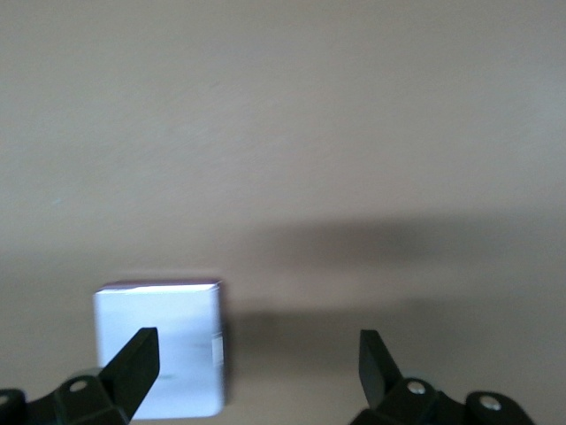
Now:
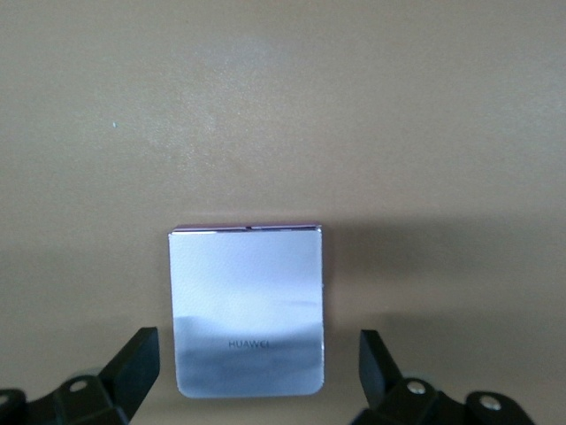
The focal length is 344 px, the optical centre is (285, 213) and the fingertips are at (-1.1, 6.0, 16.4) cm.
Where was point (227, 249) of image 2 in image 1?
[143, 303]
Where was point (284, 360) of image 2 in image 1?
[185, 390]
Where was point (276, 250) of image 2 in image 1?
[181, 302]
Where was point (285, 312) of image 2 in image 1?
[188, 351]
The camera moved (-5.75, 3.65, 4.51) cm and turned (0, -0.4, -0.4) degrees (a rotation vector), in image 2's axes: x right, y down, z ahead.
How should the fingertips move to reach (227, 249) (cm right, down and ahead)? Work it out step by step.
Same point in image 1: (143, 303)
Lens distortion: small
Corrected for the turn = (143, 303) rotated by (0, 0.4, 0.4) degrees = (145, 302)
Shift in x = 145 - 227 = -82 px
Pixels from centre = 145 - 285 = -140 px
Depth = (focal length · move right - pixels from centre · move ahead) / shift = (344 · (-5.75) - (-140) · 4.51) / (-82) = (-1978 - (-631.4)) / (-82) = -1346.6 / (-82) = 16.4 cm
Right of the camera = (x - centre x) · depth / focal length = (227 - 285) · 16.4 / 344 = -2.8 cm
Down from the camera = (y - centre y) · depth / focal length = (249 - 213) · 16.4 / 344 = 1.7 cm
From the fingertips = (right, down, depth) - fingertips = (-2.8, 1.7, 16.4) - (-1.1, 6.0, 16.4) = (-1.7, -4.3, 0.0) cm
Between the fingers? no
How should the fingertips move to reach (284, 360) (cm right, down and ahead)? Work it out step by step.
Same point in image 1: (185, 390)
Lens distortion: small
Corrected for the turn = (185, 390) rotated by (0, 0.4, 0.4) degrees = (186, 389)
Shift in x = 186 - 284 = -98 px
Pixels from centre = 186 - 285 = -99 px
Depth = (focal length · move right - pixels from centre · move ahead) / shift = (344 · (-5.75) - (-99) · 4.51) / (-98) = (-1978 - (-446.49)) / (-98) = -1531.51 / (-98) = 15.6 cm
Right of the camera = (x - centre x) · depth / focal length = (284 - 285) · 15.6 / 344 = 0.0 cm
Down from the camera = (y - centre y) · depth / focal length = (360 - 213) · 15.6 / 344 = 6.7 cm
From the fingertips = (right, down, depth) - fingertips = (0.0, 6.7, 15.6) - (-1.1, 6.0, 16.4) = (1.1, 0.7, -0.8) cm
Between the fingers? yes
